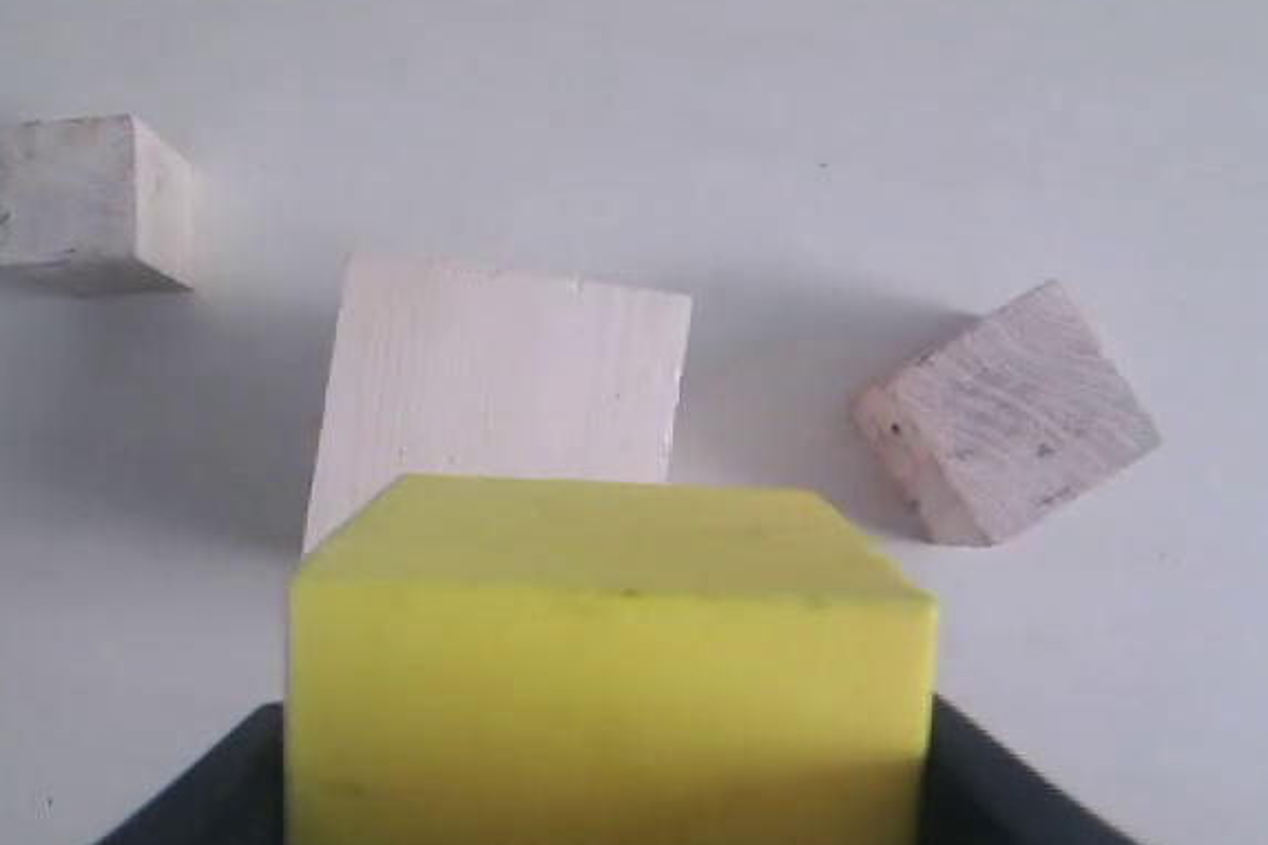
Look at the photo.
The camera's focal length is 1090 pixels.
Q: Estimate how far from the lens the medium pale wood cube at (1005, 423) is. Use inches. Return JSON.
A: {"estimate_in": 10.6}
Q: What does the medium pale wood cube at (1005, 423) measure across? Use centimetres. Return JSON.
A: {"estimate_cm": 6.3}
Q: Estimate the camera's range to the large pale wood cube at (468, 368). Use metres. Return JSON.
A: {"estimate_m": 0.245}
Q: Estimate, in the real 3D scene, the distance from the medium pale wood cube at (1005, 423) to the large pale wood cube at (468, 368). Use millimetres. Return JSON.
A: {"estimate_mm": 132}
